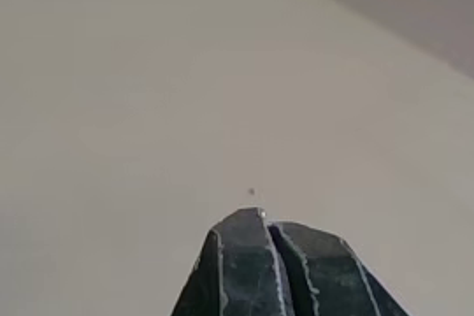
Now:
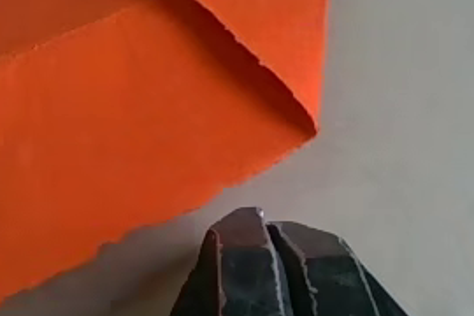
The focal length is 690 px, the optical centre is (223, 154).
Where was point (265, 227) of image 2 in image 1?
on the gripper
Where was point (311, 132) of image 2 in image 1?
out of view
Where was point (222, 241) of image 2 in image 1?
on the gripper
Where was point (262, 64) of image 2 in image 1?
out of view
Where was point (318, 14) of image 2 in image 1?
out of view
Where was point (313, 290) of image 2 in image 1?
on the gripper
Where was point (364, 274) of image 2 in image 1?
on the gripper
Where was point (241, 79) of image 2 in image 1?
out of view
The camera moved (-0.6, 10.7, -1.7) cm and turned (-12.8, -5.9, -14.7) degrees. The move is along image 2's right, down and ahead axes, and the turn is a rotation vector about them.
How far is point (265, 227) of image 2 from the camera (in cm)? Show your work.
Match in image 1: it moves with the camera, so can't triangulate
Depth by eye ≈ 8.8 cm
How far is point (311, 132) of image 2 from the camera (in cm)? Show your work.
Match in image 1: out of view, so can't triangulate
Depth by eye ≈ 11.6 cm
